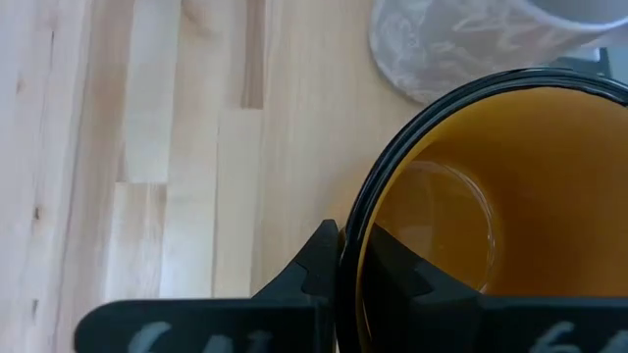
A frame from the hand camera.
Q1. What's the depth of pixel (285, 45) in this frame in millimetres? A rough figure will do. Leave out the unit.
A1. 185

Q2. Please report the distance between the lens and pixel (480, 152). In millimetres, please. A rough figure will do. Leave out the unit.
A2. 126

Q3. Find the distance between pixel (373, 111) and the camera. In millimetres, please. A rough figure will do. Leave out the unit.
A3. 191

